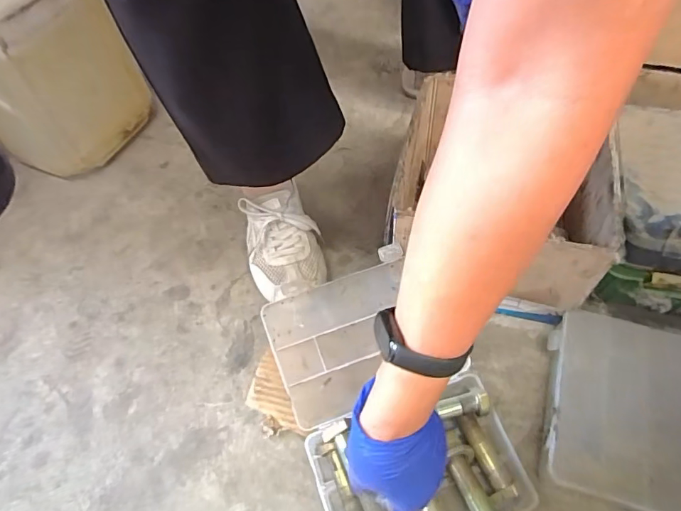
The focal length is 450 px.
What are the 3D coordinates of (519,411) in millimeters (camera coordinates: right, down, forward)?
(218, 189, 528)

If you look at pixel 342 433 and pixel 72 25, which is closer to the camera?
pixel 342 433

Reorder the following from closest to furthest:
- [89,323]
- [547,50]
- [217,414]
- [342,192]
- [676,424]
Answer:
[547,50] → [676,424] → [217,414] → [89,323] → [342,192]

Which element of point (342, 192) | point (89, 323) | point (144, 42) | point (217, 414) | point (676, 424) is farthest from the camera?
point (342, 192)

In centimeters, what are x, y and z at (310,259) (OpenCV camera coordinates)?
(-4.0, 0.7, 62.6)

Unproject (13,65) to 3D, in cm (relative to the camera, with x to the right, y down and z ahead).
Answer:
(-43.2, -25.2, 63.5)

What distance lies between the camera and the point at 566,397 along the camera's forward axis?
48.3 cm

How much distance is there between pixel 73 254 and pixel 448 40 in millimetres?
648

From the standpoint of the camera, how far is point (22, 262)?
2.347 feet

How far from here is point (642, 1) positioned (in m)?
0.170

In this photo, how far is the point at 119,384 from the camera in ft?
1.941

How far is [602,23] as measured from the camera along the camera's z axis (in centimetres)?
17.6

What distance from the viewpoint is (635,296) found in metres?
0.502

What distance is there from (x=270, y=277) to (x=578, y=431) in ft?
1.358

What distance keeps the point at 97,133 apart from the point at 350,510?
69.3 centimetres

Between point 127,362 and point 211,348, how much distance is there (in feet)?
0.360

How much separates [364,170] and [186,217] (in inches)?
11.85

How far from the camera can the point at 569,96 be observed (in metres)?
0.194

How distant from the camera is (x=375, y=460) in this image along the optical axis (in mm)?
329

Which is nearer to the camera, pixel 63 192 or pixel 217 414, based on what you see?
pixel 217 414

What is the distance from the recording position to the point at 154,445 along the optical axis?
54.3 centimetres

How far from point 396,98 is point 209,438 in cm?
66.1

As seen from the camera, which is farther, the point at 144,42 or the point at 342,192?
the point at 342,192
